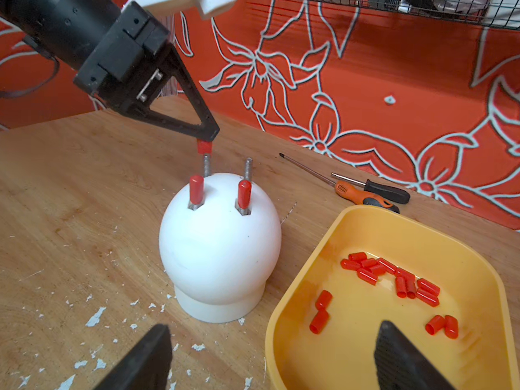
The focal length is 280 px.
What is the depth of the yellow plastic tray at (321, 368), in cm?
23.9
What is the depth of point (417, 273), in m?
0.342
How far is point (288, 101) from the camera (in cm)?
65.6
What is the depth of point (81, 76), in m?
0.194
